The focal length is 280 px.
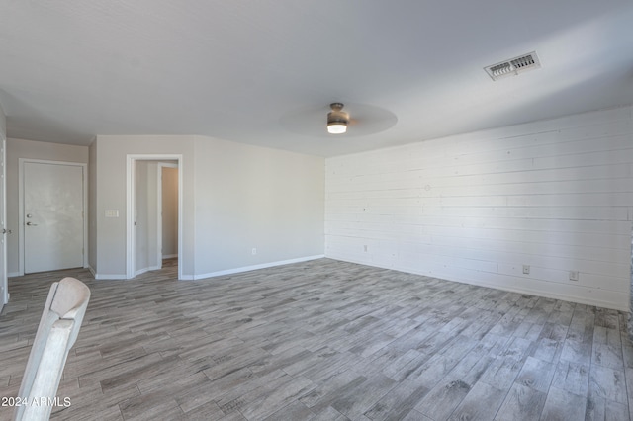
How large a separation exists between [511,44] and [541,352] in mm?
2593

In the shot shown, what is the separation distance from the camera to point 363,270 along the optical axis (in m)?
5.71

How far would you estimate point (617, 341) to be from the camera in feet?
8.78

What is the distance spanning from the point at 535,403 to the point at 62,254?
24.5ft

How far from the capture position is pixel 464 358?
7.84 feet

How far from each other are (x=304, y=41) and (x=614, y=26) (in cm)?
215

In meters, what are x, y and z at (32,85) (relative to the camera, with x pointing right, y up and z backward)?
(-2.82, 1.24, -2.81)

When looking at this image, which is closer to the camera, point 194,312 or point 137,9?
point 137,9

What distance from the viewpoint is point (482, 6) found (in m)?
1.77

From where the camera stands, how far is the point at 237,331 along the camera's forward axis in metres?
2.86

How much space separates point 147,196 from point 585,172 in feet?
23.2

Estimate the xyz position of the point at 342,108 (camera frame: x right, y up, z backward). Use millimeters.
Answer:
(313, 1224, -3379)

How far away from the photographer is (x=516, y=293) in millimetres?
4160

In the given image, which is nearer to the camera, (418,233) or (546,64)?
(546,64)

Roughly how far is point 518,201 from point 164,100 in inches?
195

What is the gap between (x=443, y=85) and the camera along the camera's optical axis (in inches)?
113

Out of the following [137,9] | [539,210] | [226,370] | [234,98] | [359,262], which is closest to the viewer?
[137,9]

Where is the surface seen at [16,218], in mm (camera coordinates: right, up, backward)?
(-5399, -151, -5082)

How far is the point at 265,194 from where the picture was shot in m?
5.84

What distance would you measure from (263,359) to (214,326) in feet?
2.94

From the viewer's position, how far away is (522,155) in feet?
13.6

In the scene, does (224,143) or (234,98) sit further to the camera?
(224,143)

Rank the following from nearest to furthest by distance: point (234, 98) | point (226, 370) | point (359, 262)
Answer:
point (226, 370) < point (234, 98) < point (359, 262)
